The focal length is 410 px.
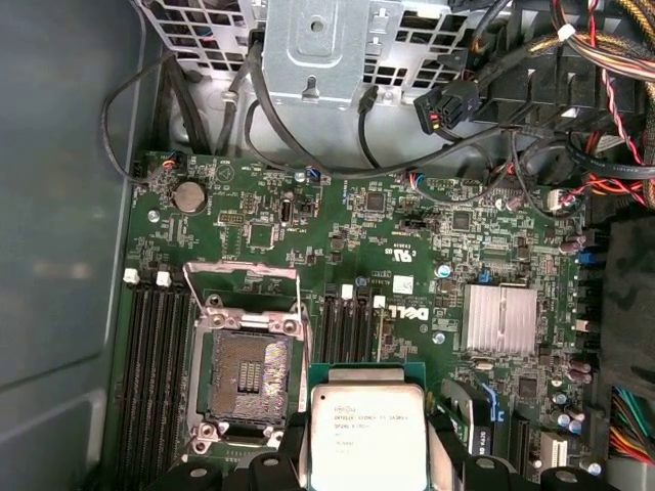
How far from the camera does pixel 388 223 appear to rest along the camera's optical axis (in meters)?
0.270

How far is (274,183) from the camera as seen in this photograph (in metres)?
0.270

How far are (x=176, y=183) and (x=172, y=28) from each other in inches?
3.64

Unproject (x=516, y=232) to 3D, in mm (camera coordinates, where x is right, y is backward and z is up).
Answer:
(128, -271, 13)

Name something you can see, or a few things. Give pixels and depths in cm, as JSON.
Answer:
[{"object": "cpu cover", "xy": [245, 269], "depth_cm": 26.6}, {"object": "green motherboard", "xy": [430, 256], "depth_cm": 26.9}, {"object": "finned silver heatsink", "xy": [499, 320], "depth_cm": 25.9}]

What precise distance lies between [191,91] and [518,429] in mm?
318

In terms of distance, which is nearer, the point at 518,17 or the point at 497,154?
the point at 518,17

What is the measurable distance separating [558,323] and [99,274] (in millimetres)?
294

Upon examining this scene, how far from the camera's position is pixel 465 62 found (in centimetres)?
19.1

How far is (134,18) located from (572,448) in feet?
1.285

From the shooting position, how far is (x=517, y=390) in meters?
0.265

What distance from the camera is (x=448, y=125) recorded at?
18.9 centimetres

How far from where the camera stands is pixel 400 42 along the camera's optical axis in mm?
229

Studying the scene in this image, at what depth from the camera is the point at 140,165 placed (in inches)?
10.49

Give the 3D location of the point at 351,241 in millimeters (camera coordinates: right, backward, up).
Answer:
(17, -269, 6)

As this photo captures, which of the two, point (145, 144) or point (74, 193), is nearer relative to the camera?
point (74, 193)

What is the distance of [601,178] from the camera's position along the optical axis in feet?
0.770

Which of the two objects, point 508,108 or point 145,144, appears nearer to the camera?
point 508,108
